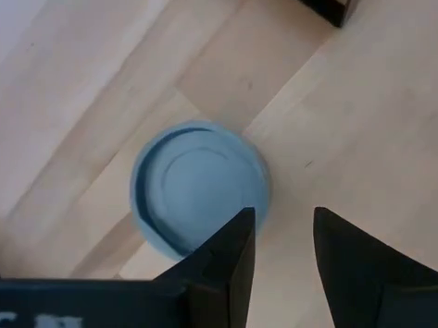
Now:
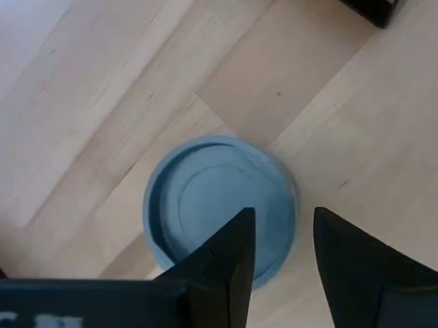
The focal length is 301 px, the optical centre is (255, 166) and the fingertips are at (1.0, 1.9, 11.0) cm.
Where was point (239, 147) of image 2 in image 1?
[217, 132]
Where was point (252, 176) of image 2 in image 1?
[228, 158]
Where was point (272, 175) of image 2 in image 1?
[247, 157]
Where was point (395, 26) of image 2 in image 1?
[351, 26]
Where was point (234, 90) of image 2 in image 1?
[209, 82]
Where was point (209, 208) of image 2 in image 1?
[191, 187]
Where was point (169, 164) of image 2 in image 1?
[153, 149]
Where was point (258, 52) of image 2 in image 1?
[230, 48]
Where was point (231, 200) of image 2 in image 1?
[211, 180]
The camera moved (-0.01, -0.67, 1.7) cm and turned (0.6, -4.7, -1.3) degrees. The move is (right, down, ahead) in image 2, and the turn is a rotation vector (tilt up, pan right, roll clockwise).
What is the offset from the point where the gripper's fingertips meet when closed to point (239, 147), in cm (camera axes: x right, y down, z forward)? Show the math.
Match in image 1: (217, 132)
Lens distortion: small
With the camera's turn undone = (217, 132) rotated by (-0.6, 4.7, 1.3) degrees = (243, 135)
Parallax in y = 135 - 147 = -12 px
Pixels from centre = 135 - 166 = -31 px
Depth = (focal length × move down - pixels from centre × move ahead) / parallax = (301 × (-0.67) - (-31) × 1.7) / (-12) = (-201.67 - (-52.7)) / (-12) = -148.97 / (-12) = 12.4 cm
Right of the camera = (x - centre x) × depth / focal length = (239 - 255) × 12.4 / 301 = -0.7 cm
Down from the camera = (y - centre y) × depth / focal length = (147 - 166) × 12.4 / 301 = -0.8 cm
From the fingertips = (right, down, depth) - fingertips = (-0.7, -0.8, 12.4) - (1.0, 1.9, 11.0) = (-1.7, -2.7, 1.4) cm
Would the fingertips close on that exact spot? no
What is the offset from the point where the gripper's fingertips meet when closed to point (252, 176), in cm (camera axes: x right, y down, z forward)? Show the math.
Match in image 1: (228, 158)
Lens distortion: small
With the camera's turn undone = (228, 158) rotated by (-0.6, 4.7, 1.3) degrees = (253, 161)
Parallax in y = 161 - 176 = -15 px
Pixels from centre = 161 - 166 = -5 px
Depth = (focal length × move down - pixels from centre × move ahead) / parallax = (301 × (-0.67) - (-5) × 1.7) / (-15) = (-201.67 - (-8.5)) / (-15) = -193.17 / (-15) = 12.9 cm
Right of the camera = (x - centre x) × depth / focal length = (252 - 255) × 12.9 / 301 = -0.1 cm
Down from the camera = (y - centre y) × depth / focal length = (176 - 166) × 12.9 / 301 = 0.4 cm
From the fingertips = (right, down, depth) - fingertips = (-0.1, 0.4, 12.9) - (1.0, 1.9, 11.0) = (-1.1, -1.5, 1.9) cm
Would the fingertips close on that exact spot? no
